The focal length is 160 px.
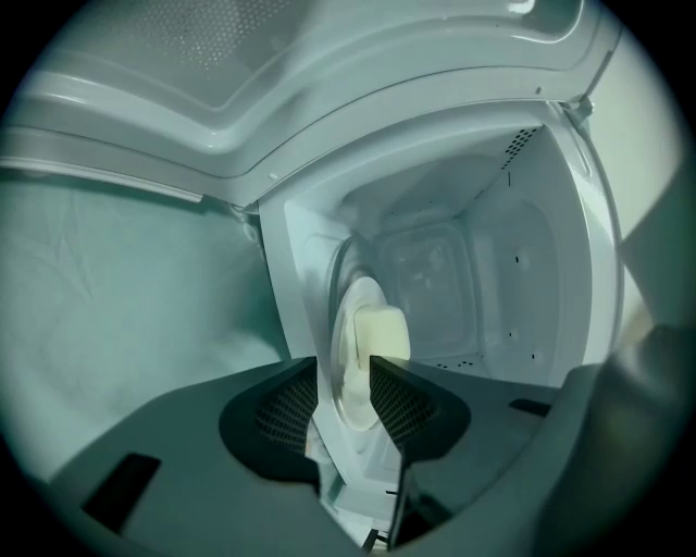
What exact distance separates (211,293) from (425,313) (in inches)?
13.20

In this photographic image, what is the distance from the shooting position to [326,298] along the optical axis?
0.134m

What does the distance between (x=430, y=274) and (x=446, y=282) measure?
35 millimetres

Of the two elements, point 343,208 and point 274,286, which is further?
point 343,208

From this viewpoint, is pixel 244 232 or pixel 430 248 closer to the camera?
pixel 244 232

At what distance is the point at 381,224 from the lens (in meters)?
0.291

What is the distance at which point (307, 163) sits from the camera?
0.269 ft

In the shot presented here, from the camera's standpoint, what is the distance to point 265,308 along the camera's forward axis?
13.3 cm

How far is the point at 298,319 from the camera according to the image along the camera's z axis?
11.6 centimetres

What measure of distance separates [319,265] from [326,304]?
32 millimetres

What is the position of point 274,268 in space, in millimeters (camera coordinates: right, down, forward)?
(-56, -8, 119)

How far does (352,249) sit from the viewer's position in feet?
0.611

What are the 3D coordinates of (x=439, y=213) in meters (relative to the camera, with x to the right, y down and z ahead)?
(0.158, -0.113, 0.253)

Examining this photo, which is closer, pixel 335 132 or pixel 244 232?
pixel 335 132

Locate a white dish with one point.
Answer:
[350,408]

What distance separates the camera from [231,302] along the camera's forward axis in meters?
0.107

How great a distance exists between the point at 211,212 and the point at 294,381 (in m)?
0.130

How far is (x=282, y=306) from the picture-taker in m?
0.120
